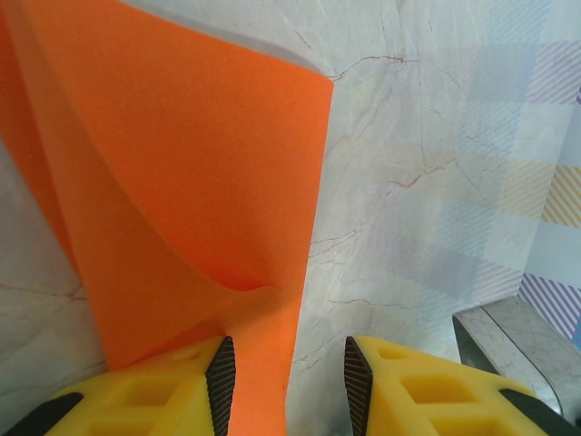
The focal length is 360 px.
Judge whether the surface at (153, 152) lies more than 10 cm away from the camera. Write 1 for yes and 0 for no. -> 0
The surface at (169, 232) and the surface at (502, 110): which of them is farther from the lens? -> The surface at (502, 110)
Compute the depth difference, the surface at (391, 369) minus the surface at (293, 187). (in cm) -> -2.6 cm
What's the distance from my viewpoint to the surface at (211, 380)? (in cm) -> 7.0 cm
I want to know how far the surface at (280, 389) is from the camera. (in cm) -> 11.7 cm
